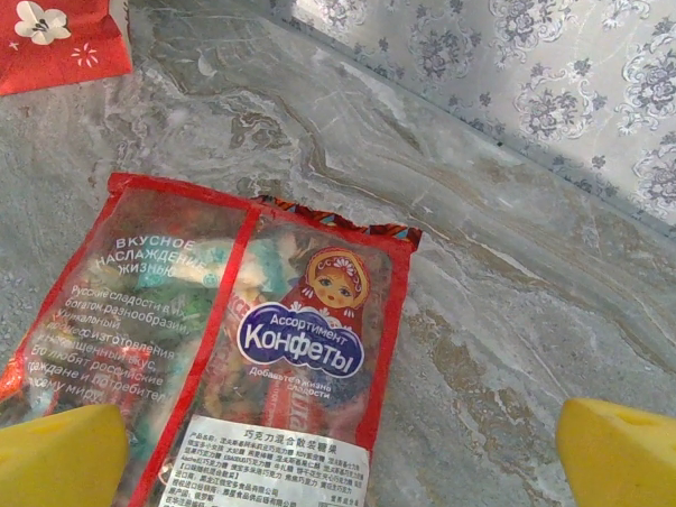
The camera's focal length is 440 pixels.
Which of the large red packet @ (x=270, y=359) and the surface at (x=585, y=197) is the camera farther from?
The surface at (x=585, y=197).
how far past the surface at (x=75, y=315) is the surface at (x=428, y=243), depth-wise
Measure in centimeters.
10.5 cm.
Need to know how much deeper the surface at (x=100, y=180) is than the surface at (x=485, y=411). Measure in centimeters.
5.4 cm.
Between the large red packet @ (x=270, y=359) and the surface at (x=413, y=442), what's the distance, in centimeters?
10.2 cm.
Camera-to-surface at (x=413, y=442) range, in centimeters?
25.6 cm.
So how far away from us is the surface at (x=364, y=288) in this picture, in centimeters?
25.7 cm.
